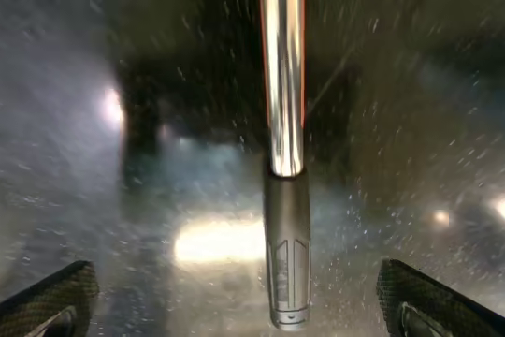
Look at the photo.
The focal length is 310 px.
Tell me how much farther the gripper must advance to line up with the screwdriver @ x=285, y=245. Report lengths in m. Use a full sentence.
Moving straight along its axis, the tool tip reaches the level of the screwdriver @ x=285, y=245 after 0.008 meters.
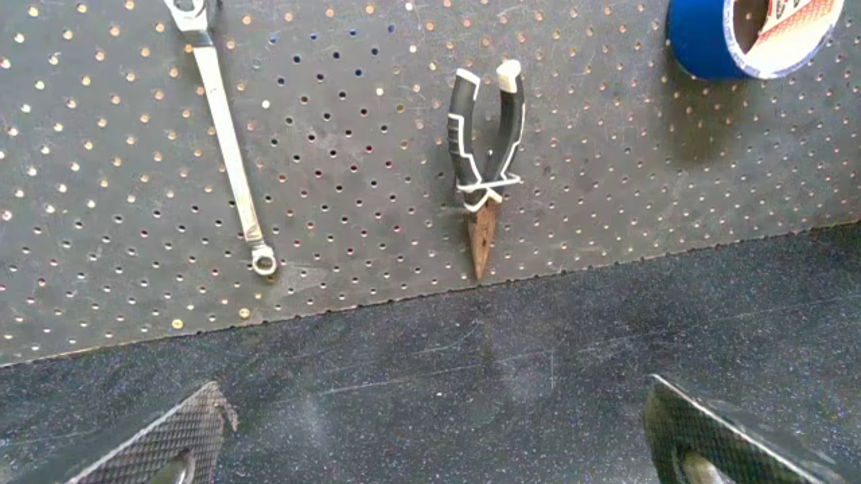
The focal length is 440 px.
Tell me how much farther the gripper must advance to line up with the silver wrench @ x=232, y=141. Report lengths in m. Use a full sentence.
Moving straight along its axis, the tool tip reaches the level of the silver wrench @ x=232, y=141 after 0.212 meters.
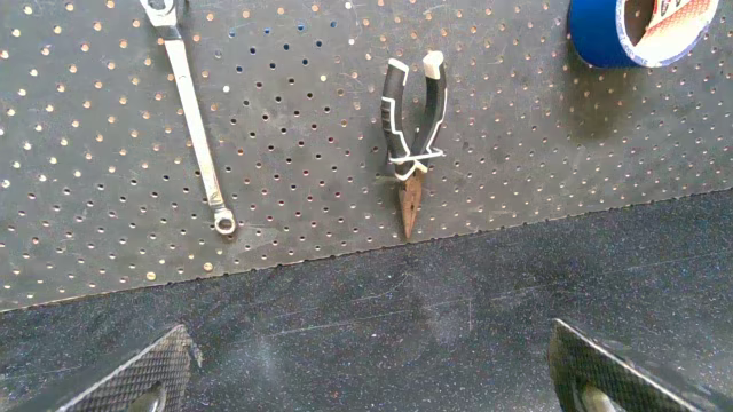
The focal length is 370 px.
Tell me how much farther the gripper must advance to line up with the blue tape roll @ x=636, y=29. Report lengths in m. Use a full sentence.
Moving straight along its axis, the tool tip reaches the level of the blue tape roll @ x=636, y=29 after 0.306 meters.
